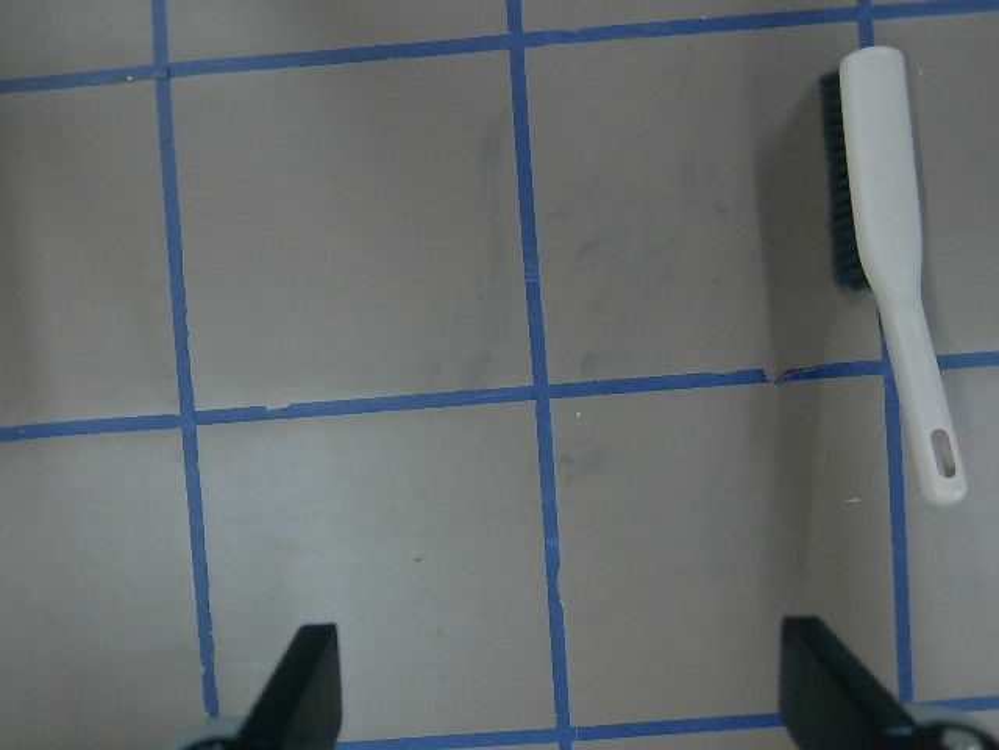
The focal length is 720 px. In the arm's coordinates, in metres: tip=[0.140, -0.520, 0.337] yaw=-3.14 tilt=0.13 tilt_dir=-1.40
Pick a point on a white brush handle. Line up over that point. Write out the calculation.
White brush handle: pixel (871, 74)
Spot straight below the gripper: (533, 475)
Gap right in the picture ≈ 0.211 m
Gap up in the picture ≈ 0.251 m
Picture right, in the arm's axes = (cos(yaw), sin(yaw)) = (cos(-3.14), sin(-3.14)) = (-1.000, -0.002)
Picture up, in the arm's axes = (-sin(yaw), cos(yaw)) = (0.002, -1.000)
Move = gap right × picture right + gap up × picture up = 0.211 × (-1.000, -0.002) + 0.251 × (0.002, -1.000) = (-0.210, -0.251) m
Goal = tip + move = (0.140, -0.520) + (-0.210, -0.251) = (-0.070, -0.771) m
Distance to move = √((-0.210)² + (-0.251)²) = 0.327 m
Lined up before the move (within 0.02 m)? 0.327 ≥ 0.02, so no
